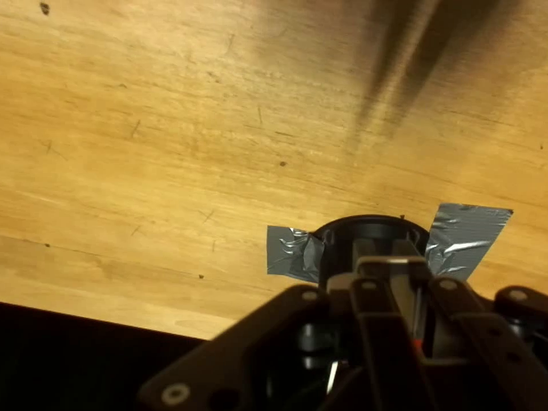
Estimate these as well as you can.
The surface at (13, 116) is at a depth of 26.8 cm.
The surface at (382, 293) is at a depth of 12.1 cm.
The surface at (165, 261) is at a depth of 37.4 cm.
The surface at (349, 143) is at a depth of 24.6 cm.
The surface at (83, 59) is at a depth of 22.9 cm.
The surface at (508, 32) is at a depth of 18.2 cm.
